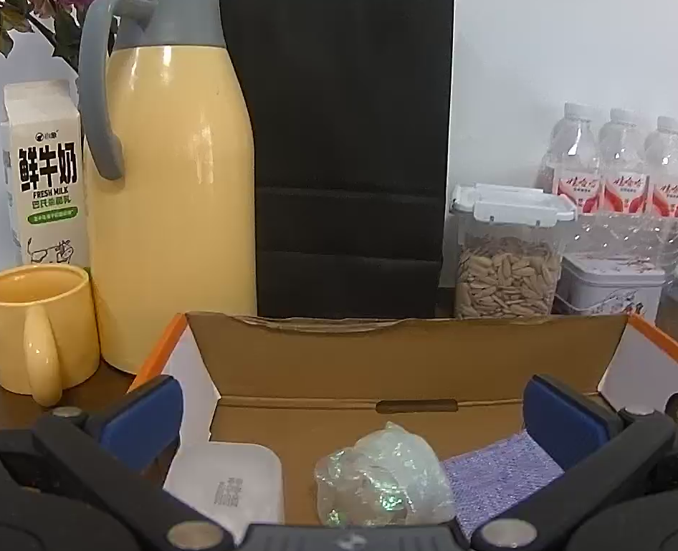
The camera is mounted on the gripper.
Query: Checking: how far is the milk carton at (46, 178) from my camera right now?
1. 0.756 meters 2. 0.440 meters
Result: 2.
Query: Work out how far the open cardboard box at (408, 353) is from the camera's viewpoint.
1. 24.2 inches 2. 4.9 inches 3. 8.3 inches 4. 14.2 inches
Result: 4.
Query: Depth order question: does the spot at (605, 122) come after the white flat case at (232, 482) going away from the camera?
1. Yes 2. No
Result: 1.
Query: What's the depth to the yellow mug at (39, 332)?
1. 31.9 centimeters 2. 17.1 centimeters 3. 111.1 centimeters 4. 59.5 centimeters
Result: 1.
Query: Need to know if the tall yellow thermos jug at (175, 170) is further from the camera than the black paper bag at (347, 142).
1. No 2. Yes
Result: 1.
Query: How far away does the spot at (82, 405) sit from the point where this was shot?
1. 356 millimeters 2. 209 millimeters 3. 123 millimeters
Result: 1.
